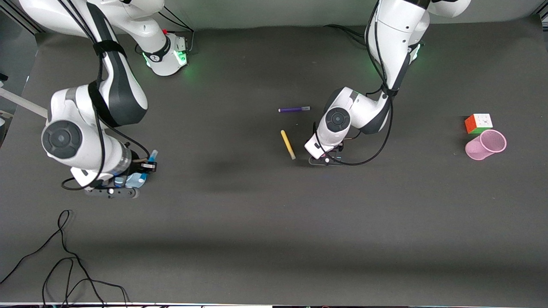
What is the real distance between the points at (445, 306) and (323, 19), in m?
1.244
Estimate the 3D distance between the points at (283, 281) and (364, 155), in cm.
55.4
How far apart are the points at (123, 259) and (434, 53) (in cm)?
152.6
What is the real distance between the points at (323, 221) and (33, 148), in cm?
123.4
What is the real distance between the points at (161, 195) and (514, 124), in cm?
141.2
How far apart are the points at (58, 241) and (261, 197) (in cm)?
76.6
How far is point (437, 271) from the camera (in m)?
0.938
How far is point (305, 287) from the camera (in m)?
0.942
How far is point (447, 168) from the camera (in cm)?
106.2
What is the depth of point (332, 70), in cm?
124.0
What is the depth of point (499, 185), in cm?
102.5
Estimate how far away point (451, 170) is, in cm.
105.8
